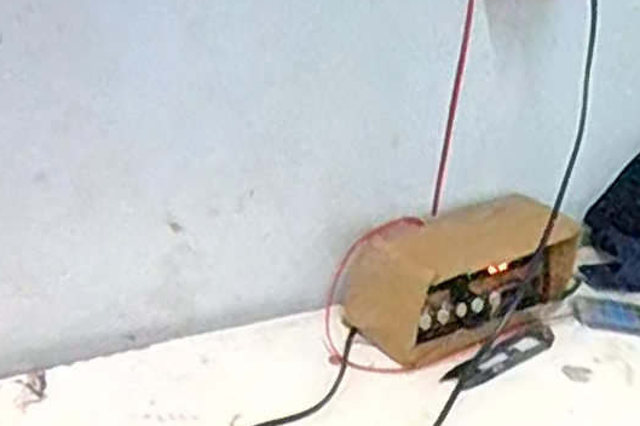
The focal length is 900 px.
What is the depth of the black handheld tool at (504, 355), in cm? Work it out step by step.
Edges: (441, 381), (548, 325)
Real span parallel to the image plane ~ 9.0 cm
Apparent span = sqrt((548 - 441)**2 + (381 - 325)**2) = 121 px
Depth = focal length * real span / apparent span = 900 * 9.0 / 121 = 66.9 cm
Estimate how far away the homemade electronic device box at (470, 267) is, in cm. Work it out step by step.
Edges: (345, 324), (580, 226)
Real span parallel to the image plane ~ 20.1 cm
Apparent span = sqrt((580 - 345)**2 + (324 - 226)**2) = 255 px
Depth = focal length * real span / apparent span = 900 * 20.1 / 255 = 70.9 cm
